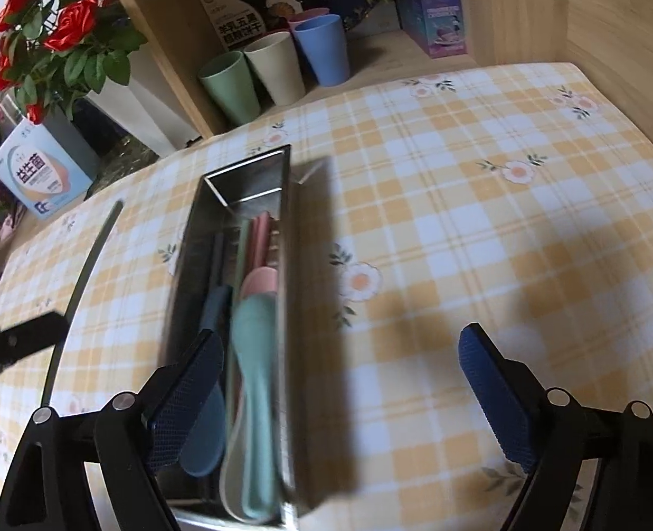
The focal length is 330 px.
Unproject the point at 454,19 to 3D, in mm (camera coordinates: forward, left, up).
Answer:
(358, -190, 367)

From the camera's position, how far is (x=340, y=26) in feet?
1.21

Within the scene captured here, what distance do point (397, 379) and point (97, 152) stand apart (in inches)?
29.94

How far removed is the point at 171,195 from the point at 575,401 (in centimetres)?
41.7

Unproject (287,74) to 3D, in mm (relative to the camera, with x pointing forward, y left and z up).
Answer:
(408, 58, 272)

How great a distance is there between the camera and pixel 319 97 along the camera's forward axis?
0.43 m

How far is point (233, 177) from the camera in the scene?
0.29 meters

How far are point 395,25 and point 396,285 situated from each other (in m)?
0.58

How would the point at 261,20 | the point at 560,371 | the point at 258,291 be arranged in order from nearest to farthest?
the point at 560,371 < the point at 258,291 < the point at 261,20

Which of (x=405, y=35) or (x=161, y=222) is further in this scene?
(x=405, y=35)

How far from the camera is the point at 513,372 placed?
3.10 inches

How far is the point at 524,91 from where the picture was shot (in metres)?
0.29

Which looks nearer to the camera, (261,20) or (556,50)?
(556,50)

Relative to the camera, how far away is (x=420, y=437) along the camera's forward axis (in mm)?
161

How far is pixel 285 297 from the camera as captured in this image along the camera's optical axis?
0.19 meters

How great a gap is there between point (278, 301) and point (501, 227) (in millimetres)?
166

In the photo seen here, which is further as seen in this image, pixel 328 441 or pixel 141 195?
pixel 141 195

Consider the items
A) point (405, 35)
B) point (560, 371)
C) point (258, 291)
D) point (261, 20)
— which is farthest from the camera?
point (405, 35)

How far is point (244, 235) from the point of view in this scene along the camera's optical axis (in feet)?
0.91

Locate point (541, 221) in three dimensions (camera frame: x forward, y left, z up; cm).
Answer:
(20.7, -16.3, 3.2)

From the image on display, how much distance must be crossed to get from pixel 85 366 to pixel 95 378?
0.03 metres

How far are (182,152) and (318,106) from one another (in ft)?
0.67

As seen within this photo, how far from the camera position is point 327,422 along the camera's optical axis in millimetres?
182
